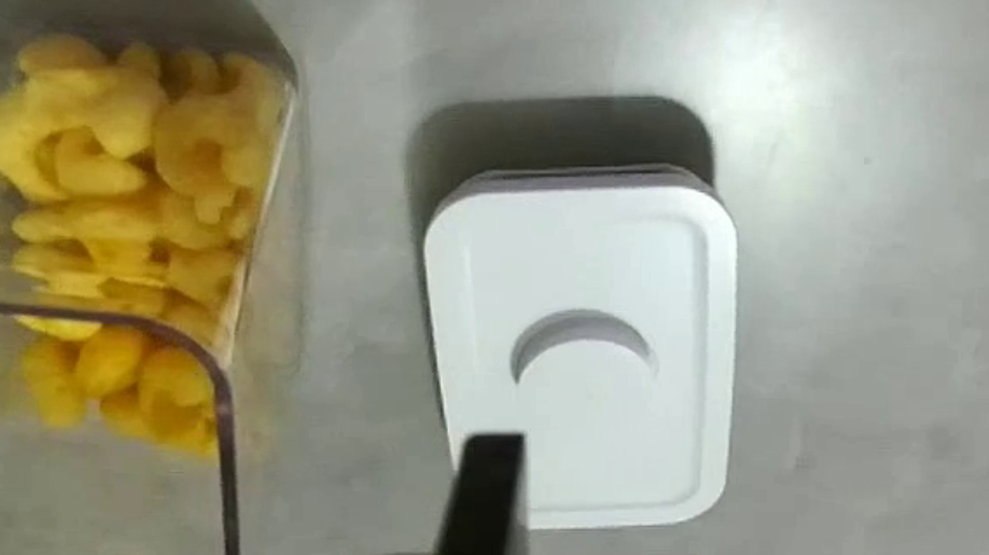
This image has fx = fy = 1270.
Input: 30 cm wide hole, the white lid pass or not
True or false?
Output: True
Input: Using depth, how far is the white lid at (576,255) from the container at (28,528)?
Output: 28.6 cm
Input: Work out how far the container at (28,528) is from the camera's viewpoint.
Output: 54.6 cm
